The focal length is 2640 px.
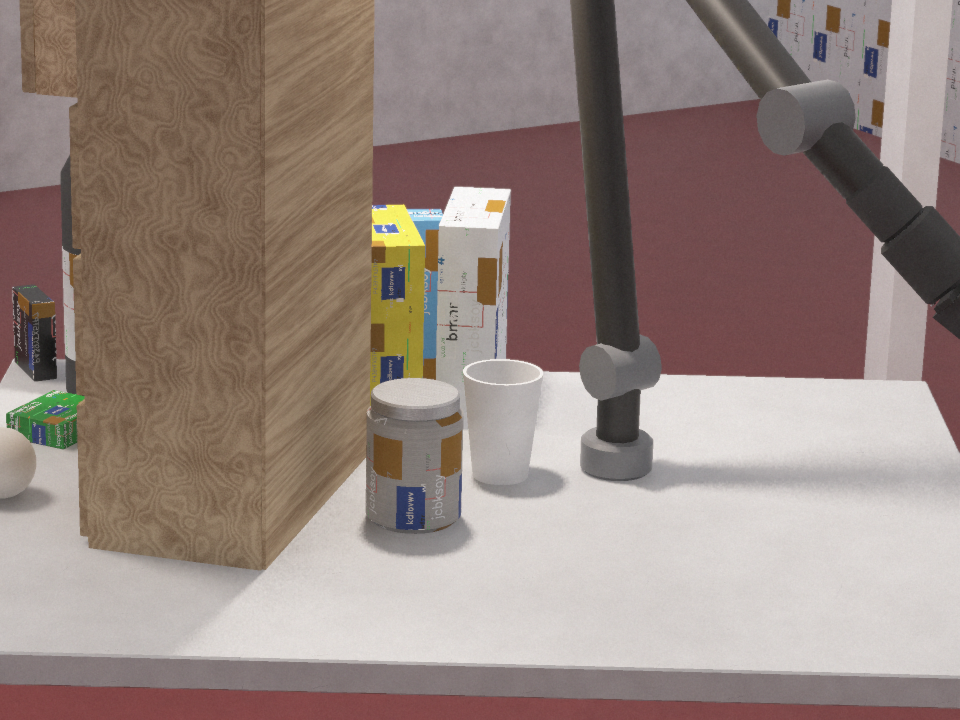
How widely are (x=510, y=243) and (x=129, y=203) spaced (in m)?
3.428

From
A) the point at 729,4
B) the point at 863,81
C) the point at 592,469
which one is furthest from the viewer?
the point at 863,81

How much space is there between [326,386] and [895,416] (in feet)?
2.133

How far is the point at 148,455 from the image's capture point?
91.16 inches

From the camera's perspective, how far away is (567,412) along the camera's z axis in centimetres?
273.2

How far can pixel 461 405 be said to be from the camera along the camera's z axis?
8.751 feet

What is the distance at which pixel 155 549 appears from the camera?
234.2cm

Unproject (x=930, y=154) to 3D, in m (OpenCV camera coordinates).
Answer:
(0.631, -0.288, 3.701)

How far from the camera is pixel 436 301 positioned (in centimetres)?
276.2

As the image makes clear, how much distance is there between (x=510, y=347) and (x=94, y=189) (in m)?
2.759

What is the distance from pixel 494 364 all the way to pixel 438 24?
13.013 ft

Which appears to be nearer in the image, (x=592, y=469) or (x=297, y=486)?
(x=297, y=486)

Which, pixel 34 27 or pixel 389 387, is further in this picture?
pixel 389 387

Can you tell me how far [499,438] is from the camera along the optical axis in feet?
8.236

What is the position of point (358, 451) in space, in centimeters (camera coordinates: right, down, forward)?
(-11.8, 8.9, 256.6)

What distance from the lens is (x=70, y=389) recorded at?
2.745 metres

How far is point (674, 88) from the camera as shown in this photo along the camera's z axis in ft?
22.544
